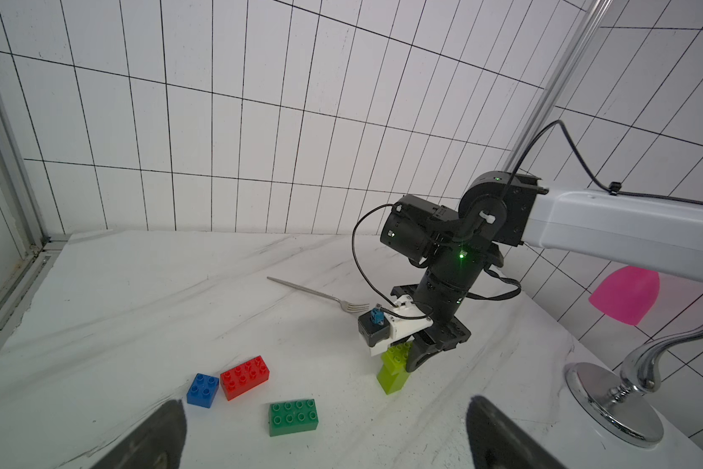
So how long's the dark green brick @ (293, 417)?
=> 6.4 cm.
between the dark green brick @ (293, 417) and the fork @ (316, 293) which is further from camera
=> The fork.
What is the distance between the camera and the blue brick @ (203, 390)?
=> 36.5 cm.
